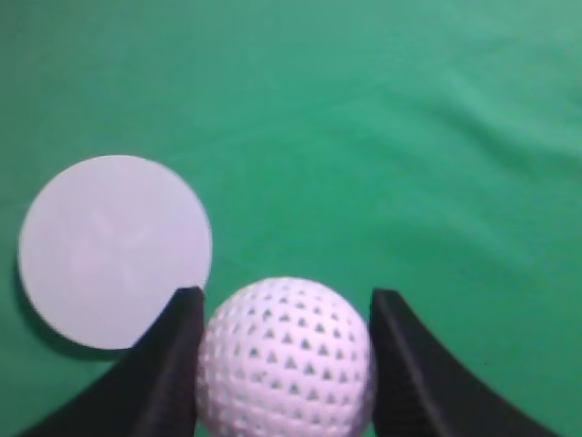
How much more distant from the viewpoint is the round white plate at pixel 112,247 than the white dimpled ball at pixel 283,369? In centimeters, please.
approx. 22.3 cm
Farther one, the green table at pixel 419,117 or the spot at 533,431?
the green table at pixel 419,117
What depth does the camera see the spot at 496,4 at? In centimeters, please.
approx. 29.8 cm
Could you estimate how far the spot at 546,104 is from the camera? In centimeters, please.
approx. 28.7 cm
Along the viewing direction, how far away is the spot at 286,346? In centimeters, please.
approx. 9.8 cm
